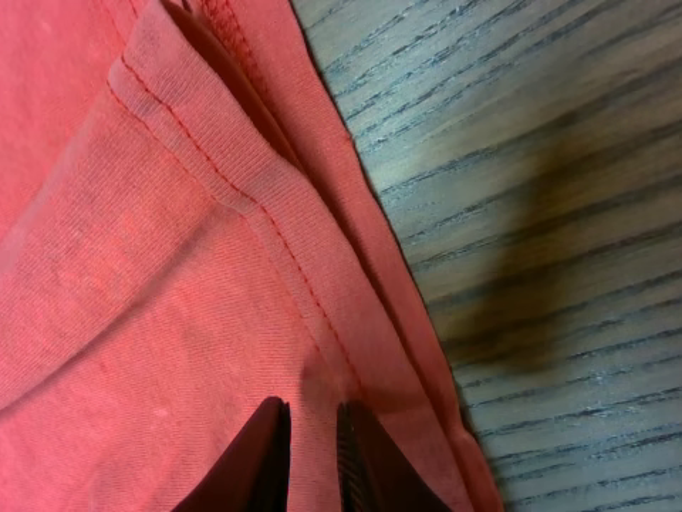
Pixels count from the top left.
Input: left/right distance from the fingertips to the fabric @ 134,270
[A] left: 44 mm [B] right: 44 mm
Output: A
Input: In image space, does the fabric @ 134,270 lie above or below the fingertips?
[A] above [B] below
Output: A
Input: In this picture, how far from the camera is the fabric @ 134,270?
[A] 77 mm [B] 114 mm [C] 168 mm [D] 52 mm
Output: B
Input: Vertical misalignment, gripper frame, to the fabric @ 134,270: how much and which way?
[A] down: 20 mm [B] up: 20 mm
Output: B
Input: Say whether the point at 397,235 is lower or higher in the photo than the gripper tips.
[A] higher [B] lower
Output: A
